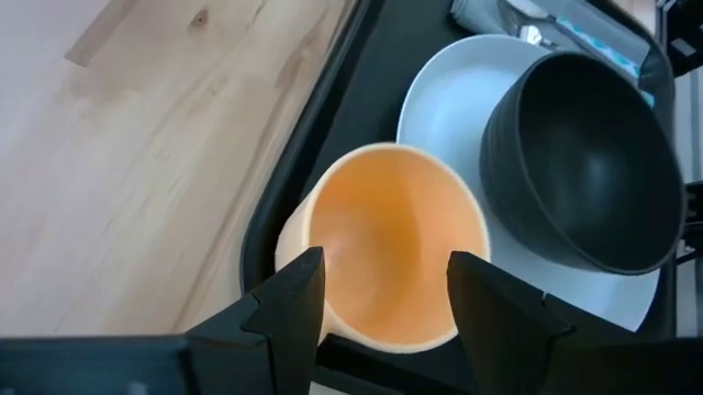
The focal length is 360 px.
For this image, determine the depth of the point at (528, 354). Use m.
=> Estimated at 0.065 meters.
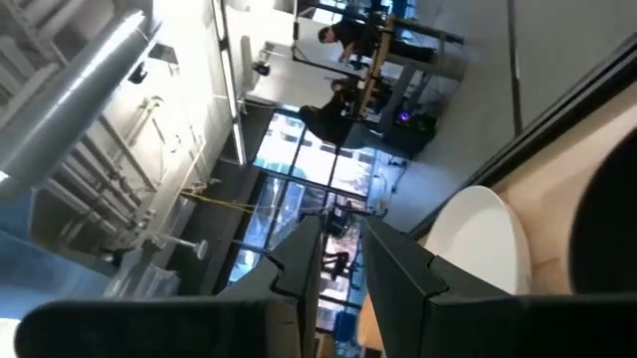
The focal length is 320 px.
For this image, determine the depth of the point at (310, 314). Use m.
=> Estimated at 0.074 meters.
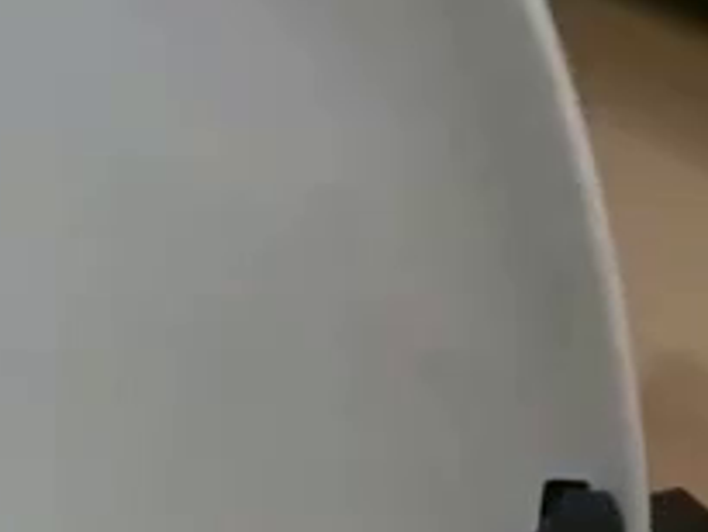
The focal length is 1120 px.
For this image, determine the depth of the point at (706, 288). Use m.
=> Estimated at 0.195 meters.
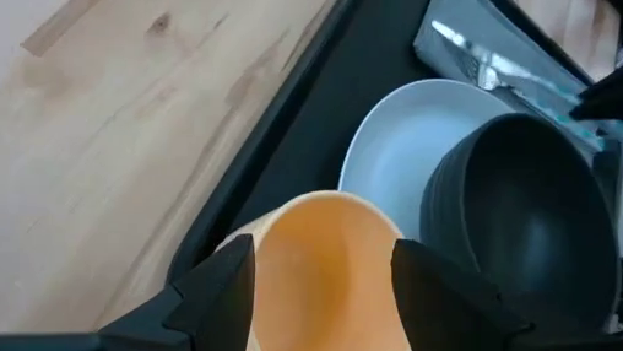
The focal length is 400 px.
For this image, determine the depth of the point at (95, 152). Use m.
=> Estimated at 0.220 meters.
